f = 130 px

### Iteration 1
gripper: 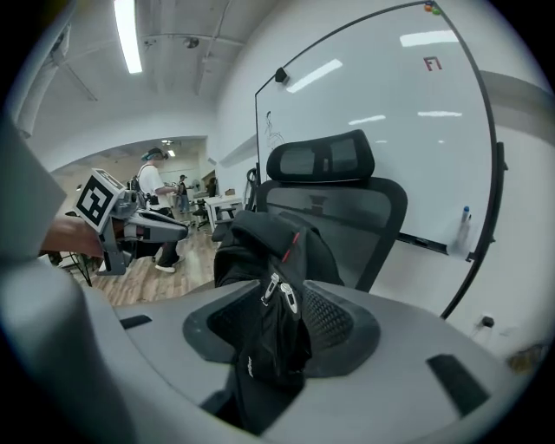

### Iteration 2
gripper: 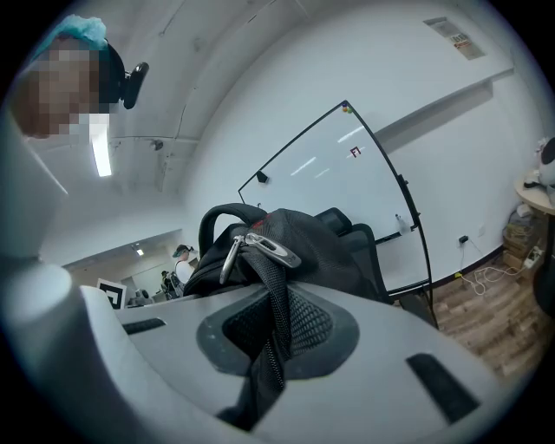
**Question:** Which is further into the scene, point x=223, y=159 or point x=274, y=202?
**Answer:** point x=223, y=159

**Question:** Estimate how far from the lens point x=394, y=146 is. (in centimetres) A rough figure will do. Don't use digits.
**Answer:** seventy-three centimetres

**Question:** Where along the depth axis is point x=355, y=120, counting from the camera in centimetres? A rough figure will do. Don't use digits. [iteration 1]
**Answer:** thirty-seven centimetres

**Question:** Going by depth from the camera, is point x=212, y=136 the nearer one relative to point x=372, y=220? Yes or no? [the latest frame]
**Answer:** no

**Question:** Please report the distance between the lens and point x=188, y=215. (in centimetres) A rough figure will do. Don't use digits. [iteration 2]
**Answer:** two hundred sixty-two centimetres

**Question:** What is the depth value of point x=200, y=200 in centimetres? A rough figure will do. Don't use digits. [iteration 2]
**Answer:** two hundred fourteen centimetres

